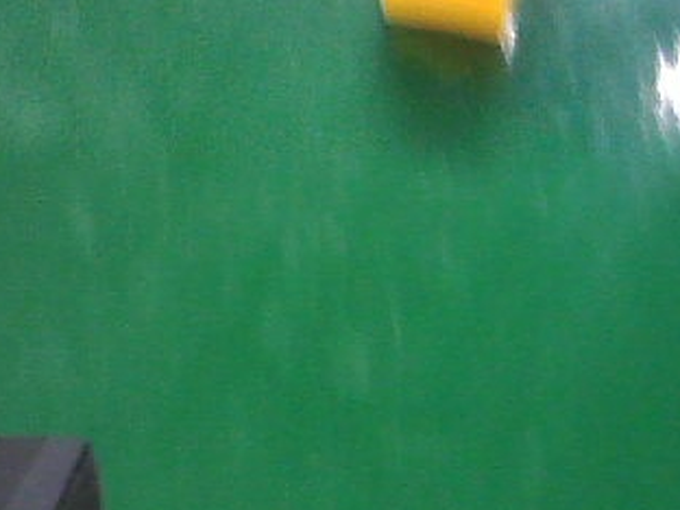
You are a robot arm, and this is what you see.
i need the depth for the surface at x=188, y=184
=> About 0.257 m
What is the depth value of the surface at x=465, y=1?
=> About 0.236 m
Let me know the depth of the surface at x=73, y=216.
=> About 0.259 m
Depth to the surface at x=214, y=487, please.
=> About 0.245 m
